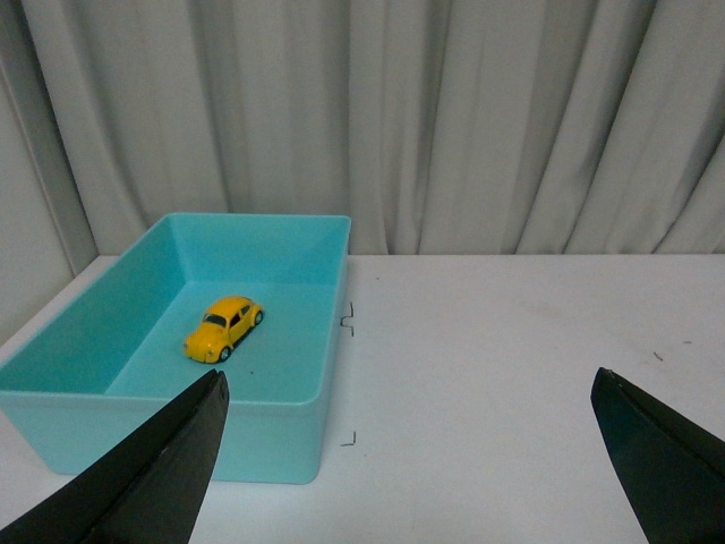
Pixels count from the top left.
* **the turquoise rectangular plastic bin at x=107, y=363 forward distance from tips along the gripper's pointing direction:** 0.259 meters
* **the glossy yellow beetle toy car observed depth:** 0.471 meters
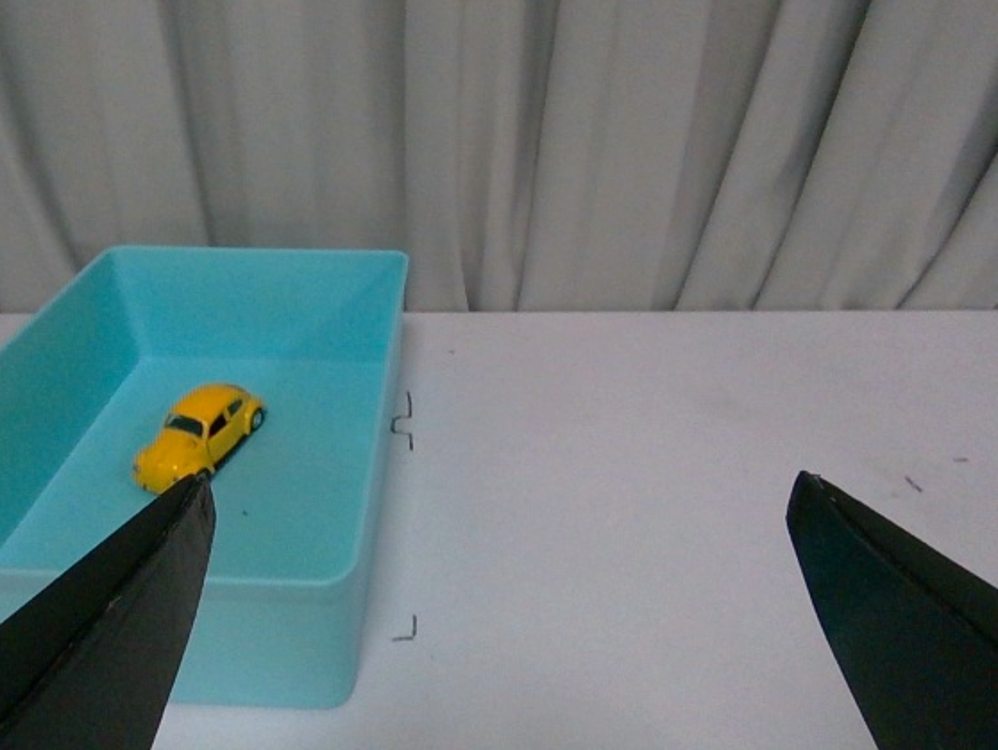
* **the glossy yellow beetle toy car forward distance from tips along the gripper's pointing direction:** 0.291 meters
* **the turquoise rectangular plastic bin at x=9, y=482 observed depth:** 0.424 meters
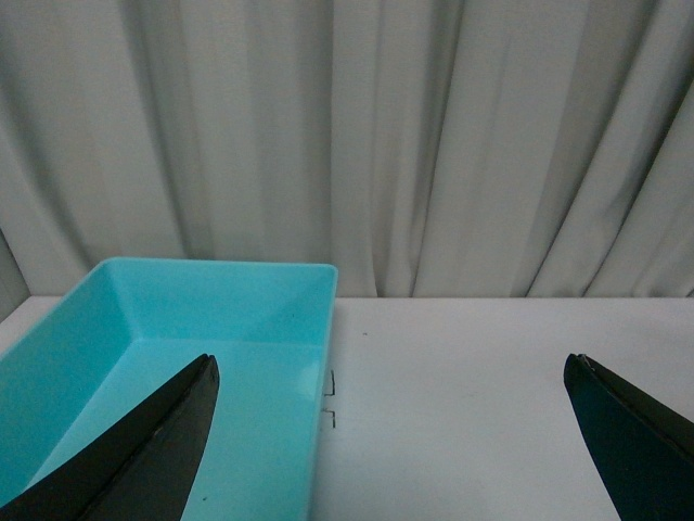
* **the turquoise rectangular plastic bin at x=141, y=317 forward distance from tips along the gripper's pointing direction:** 0.307 meters
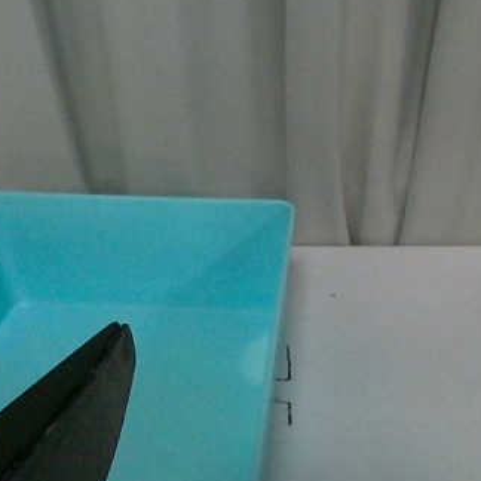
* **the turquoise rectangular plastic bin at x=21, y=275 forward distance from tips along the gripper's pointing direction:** 0.306 meters
